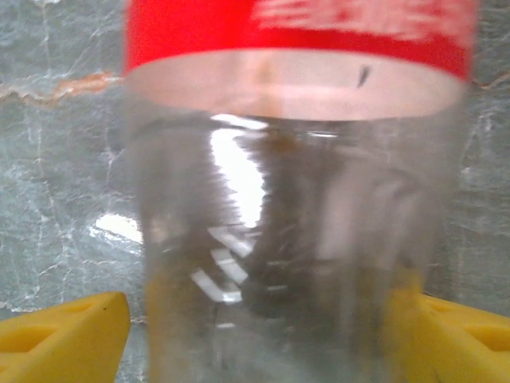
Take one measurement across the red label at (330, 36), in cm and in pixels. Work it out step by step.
Real span ≈ 10.2 cm
Endpoints: (126, 32), (472, 39)
Apparent span = √((472 − 126)² + (39 − 32)²) = 346 px
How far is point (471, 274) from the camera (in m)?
0.09
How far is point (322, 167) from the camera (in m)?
0.08
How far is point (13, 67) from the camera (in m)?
0.11
